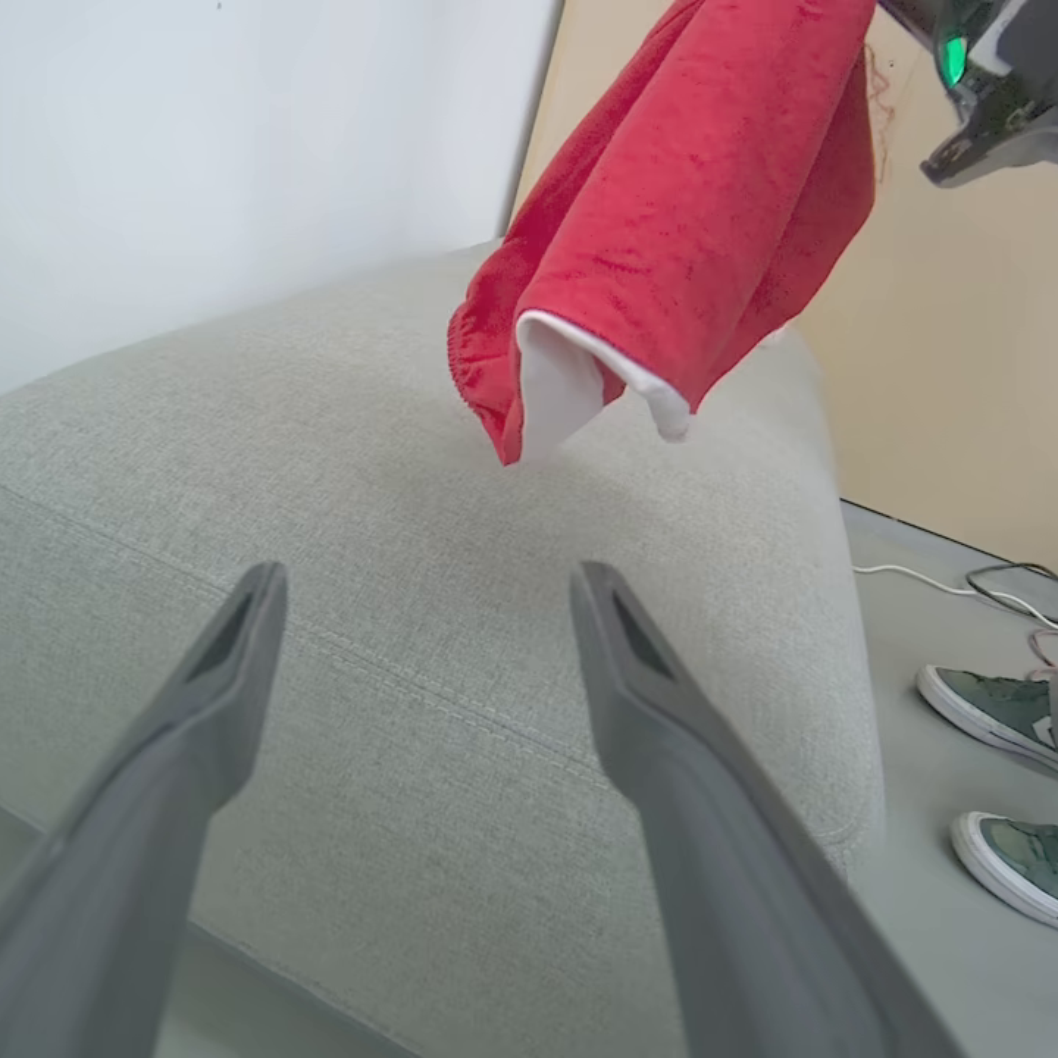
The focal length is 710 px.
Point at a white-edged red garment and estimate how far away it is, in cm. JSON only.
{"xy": [673, 221], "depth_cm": 23.1}
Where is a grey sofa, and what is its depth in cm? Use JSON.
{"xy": [394, 588], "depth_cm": 33.8}
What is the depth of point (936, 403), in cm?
140.3
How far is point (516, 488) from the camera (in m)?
0.407
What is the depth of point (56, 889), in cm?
6.1
